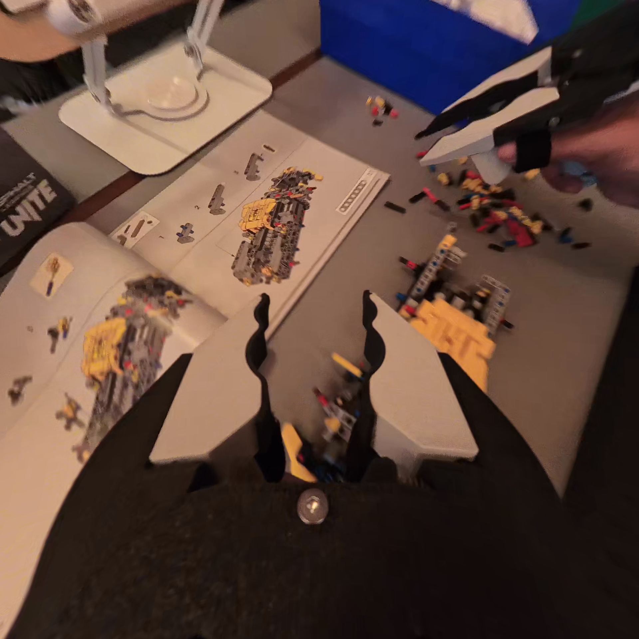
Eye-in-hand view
1. Ranking the partly built model near <453, 321> and the blue box near <415, 45> by distance from the camera, which comes out farther? Return JSON.
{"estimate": "blue box"}
2. Between the spot at <160, 464> and the dark box near <27, 207>, which is further from where the shot was taken? Return JSON.
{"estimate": "dark box near <27, 207>"}
3. Camera-to-open instruction booklet near <242, 221> range in centimeters? No need to be exact. Return JSON.
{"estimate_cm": 29}
4. Okay, how far behind the spot at <213, 357> does the spot at <37, 412> sit in centimeters? No need to be exact. Return JSON.
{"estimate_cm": 12}
5. Say whether the spot at <607, 257> is located less than 50 cm from the camera that shot this. Return JSON.
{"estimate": true}
6. Along the viewing direction, how far away is the spot at <487, 149> in centimeters? No need to be exact. Return JSON.
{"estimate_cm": 22}
7. Estimate how far from the lens the spot at <176, 545> is. (in centimeters) No need to be exact. Return JSON.
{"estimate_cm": 4}
8. How far apart are the blue box near <415, 45> and the partly built model near <453, 321> in real space, point to point in centimeters? No need to be exact. Return JSON.
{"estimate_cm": 36}
